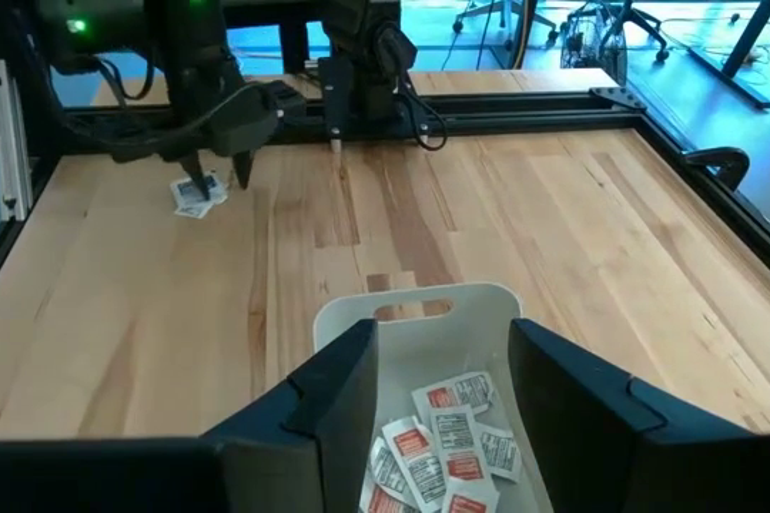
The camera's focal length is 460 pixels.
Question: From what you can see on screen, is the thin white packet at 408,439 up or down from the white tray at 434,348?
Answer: Down

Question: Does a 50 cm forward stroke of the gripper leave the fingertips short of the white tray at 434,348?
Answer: Nope

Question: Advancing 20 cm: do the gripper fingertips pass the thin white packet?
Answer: Yep

